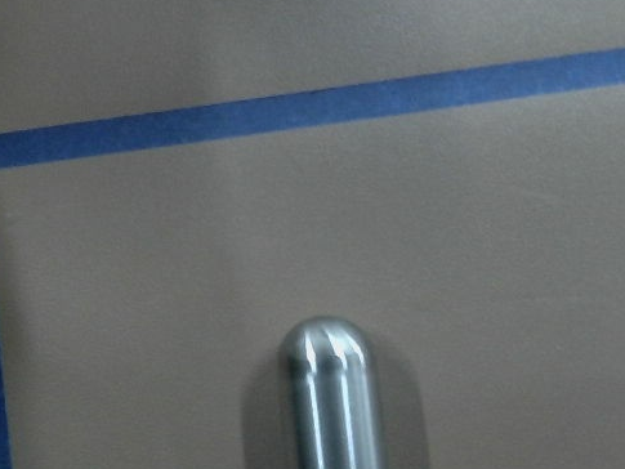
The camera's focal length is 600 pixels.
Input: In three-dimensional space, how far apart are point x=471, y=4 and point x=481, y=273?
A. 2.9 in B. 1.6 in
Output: A.
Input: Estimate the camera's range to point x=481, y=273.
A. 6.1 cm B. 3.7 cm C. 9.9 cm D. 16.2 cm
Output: D.
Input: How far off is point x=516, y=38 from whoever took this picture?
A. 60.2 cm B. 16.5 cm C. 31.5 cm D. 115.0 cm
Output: B.
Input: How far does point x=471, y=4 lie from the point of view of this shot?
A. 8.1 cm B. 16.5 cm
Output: B.
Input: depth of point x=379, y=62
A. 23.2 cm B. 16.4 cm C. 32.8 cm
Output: B.
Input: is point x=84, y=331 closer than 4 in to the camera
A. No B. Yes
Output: A.
